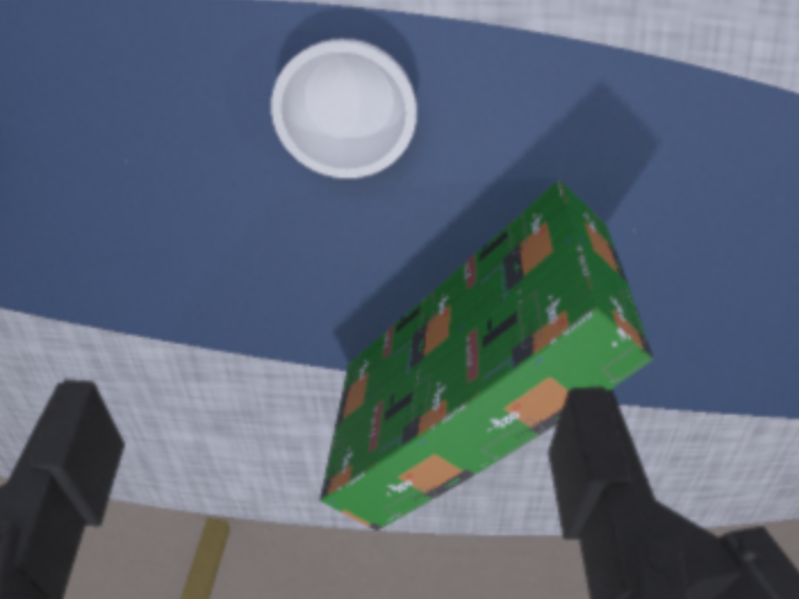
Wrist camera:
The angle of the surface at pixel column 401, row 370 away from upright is 0°.
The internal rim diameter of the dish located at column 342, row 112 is 5 centimeters.
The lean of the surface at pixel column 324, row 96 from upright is 90°.
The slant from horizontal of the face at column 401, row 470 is 0°.
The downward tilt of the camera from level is 53°.
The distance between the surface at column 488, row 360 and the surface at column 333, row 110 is 13 centimeters.
